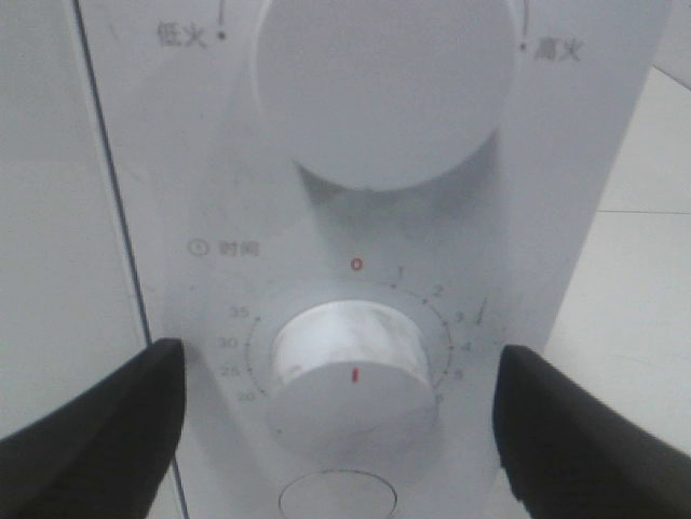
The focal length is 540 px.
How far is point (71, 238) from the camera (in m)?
0.108
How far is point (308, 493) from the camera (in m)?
0.158
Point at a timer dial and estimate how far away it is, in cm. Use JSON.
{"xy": [346, 373], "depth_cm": 10.8}
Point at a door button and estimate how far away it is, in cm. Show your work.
Location: (337, 501)
Edge pixels: (282, 494), (395, 494)
Size in pixels = 395 − 282 = 113 px
Actual size ≈ 3.3 cm
Distance from the camera = focal length × actual size / size in pixels = 540 × 3.3 / 113 = 15.8 cm
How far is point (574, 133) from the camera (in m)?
0.099
